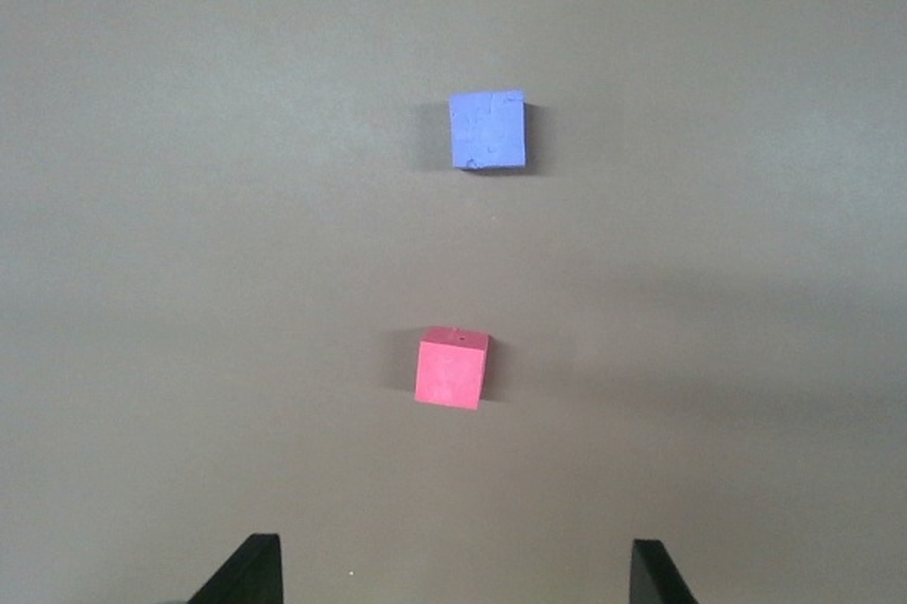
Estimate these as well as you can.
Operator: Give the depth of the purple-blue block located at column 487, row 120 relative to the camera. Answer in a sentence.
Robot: Seen from the camera, the purple-blue block located at column 487, row 120 lies at a depth of 19.3 inches.
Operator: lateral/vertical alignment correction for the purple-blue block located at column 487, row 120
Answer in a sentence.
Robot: In the wrist camera view, aligning the jaws with the purple-blue block located at column 487, row 120 takes a move of 0.1 inches to the right and 8.8 inches up.
